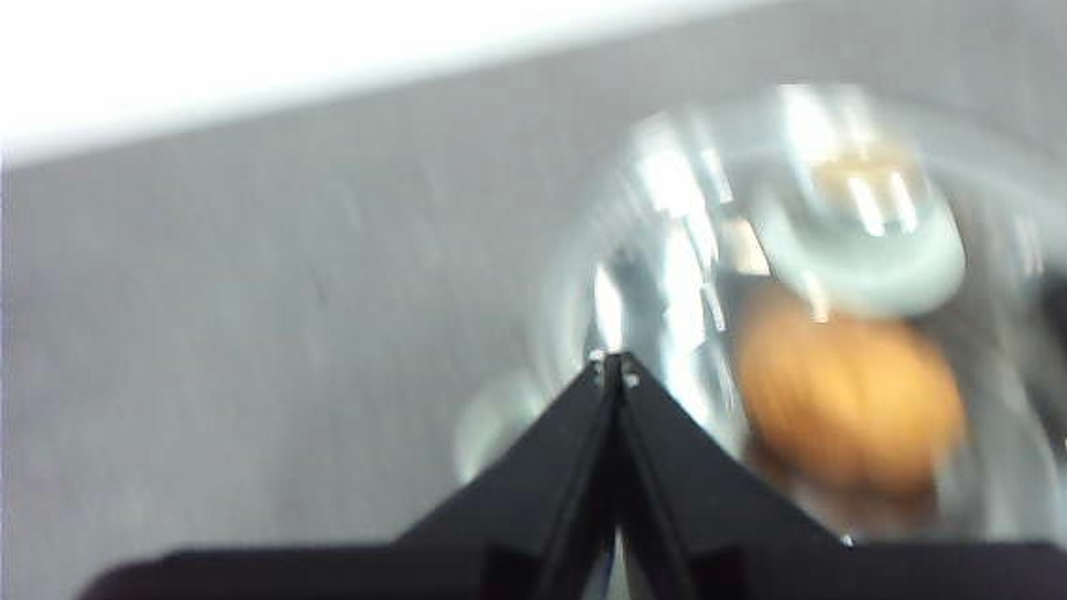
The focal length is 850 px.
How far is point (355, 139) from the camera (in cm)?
68.5
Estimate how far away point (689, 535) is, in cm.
7.9
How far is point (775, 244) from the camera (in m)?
0.300
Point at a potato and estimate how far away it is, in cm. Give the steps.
Pixel: (846, 398)
Edges: (736, 379), (965, 431)
Apparent span = sqrt((965 - 736)**2 + (431 - 379)**2) = 235 px
Real span ~ 9.9 cm
Distance from the camera = focal length * real span / apparent span = 850 * 9.9 / 235 = 35.8 cm
